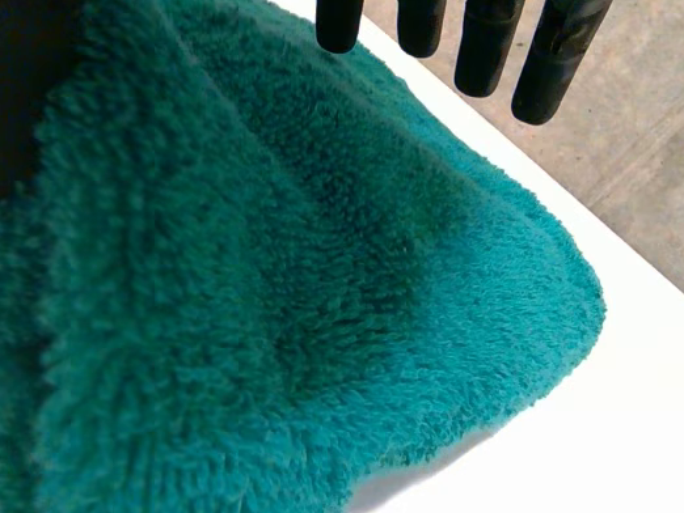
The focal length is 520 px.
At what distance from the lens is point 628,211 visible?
617 mm

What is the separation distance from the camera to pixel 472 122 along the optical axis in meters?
0.644

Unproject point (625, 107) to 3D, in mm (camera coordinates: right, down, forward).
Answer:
(332, -175, 611)

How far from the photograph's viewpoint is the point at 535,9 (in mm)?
664

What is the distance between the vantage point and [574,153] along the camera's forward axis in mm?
649

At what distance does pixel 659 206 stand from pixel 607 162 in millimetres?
76

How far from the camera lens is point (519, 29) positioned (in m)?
0.679

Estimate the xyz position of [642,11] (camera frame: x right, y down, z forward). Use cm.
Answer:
(34.5, -28.3, 59.5)

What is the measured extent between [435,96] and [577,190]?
21.1cm

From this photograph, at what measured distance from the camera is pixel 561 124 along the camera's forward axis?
0.655 meters

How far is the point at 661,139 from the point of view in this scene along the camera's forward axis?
1.944ft

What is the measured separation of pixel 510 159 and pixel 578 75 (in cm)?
14.7

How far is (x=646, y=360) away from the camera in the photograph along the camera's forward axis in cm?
29.5

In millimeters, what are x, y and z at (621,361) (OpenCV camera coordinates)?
(141, 53, 269)

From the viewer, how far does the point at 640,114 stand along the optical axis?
603 millimetres
